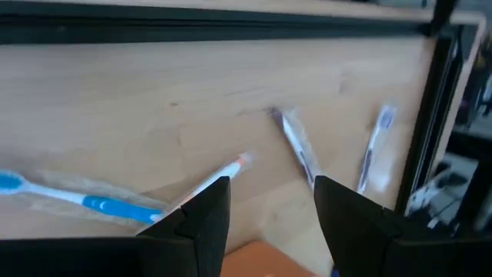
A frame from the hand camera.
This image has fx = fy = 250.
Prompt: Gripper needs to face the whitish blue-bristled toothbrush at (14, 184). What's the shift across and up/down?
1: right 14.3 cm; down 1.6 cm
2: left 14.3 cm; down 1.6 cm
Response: 2

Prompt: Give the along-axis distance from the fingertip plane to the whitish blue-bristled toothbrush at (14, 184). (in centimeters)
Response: 2.6 cm

